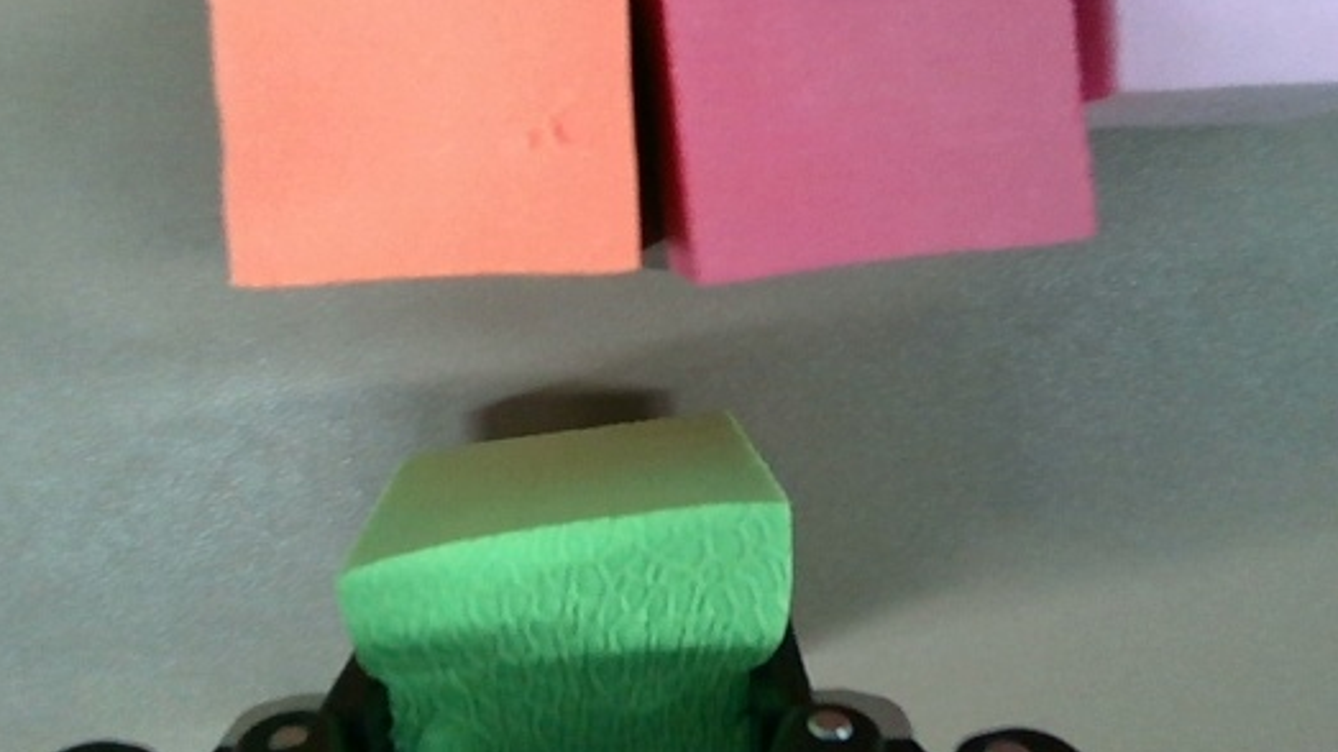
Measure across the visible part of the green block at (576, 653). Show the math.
True size ≈ 5.5 cm
Opposite edges: (356, 653), (771, 653)
Size in pixels = 771 - 356 = 415 px
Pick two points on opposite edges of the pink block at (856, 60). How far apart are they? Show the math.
True size ≈ 5.9 cm
Opposite edges: (665, 80), (1072, 39)
Size in pixels = sqrt((1072 - 665)^2 + (80 - 39)^2) = 409 px
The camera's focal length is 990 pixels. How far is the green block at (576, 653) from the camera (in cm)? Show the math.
Depth = focal length * true size / size in pixels = 990 * 5.5 / 415 = 13.1 cm
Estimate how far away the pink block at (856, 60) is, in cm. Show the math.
Depth = focal length * true size / size in pixels = 990 * 5.9 / 409 = 14.3 cm
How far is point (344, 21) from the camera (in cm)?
13.7
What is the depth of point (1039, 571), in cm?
20.8
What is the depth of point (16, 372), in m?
0.197
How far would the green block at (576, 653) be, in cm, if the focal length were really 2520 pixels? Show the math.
Depth = focal length * true size / size in pixels = 2520 * 5.5 / 415 = 33.4 cm
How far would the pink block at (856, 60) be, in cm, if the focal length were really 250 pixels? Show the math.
Depth = focal length * true size / size in pixels = 250 * 5.9 / 409 = 3.6 cm
